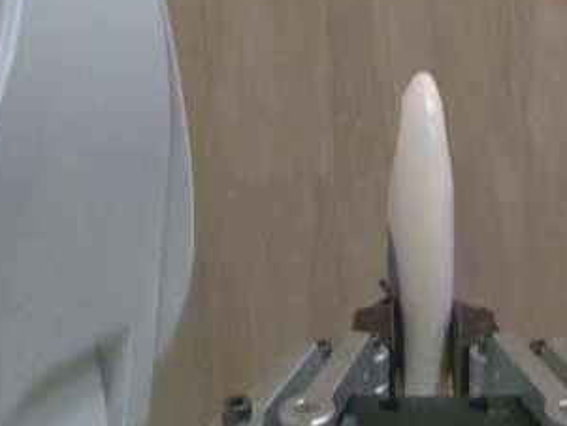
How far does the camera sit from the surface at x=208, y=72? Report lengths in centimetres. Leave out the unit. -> 54.3
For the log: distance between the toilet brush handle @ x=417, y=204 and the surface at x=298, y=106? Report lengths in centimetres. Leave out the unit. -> 36.2
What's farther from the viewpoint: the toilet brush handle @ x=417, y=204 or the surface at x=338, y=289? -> surface at x=338, y=289
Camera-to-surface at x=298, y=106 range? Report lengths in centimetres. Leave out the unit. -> 52.4
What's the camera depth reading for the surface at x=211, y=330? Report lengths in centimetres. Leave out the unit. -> 56.7
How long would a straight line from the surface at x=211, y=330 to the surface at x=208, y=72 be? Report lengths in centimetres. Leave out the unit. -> 16.9
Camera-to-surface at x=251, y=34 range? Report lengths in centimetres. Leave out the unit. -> 52.9
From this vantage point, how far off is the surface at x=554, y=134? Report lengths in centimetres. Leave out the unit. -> 46.5
